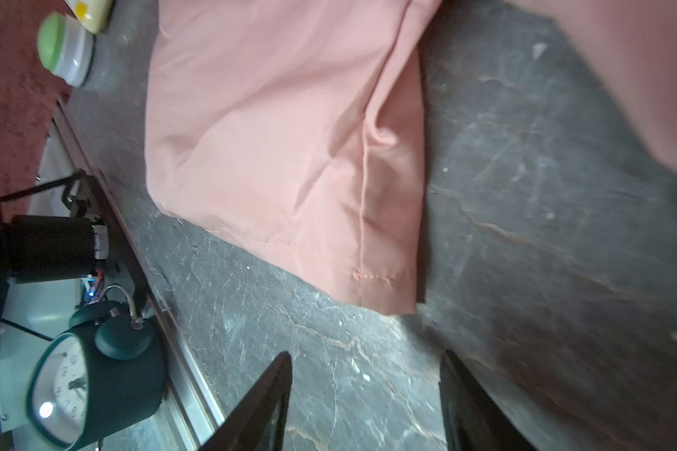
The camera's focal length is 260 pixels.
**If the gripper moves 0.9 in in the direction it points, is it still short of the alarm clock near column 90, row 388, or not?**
yes

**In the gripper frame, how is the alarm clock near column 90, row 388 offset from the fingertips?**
7.7 in left, 3.8 in down, 2.2 in forward

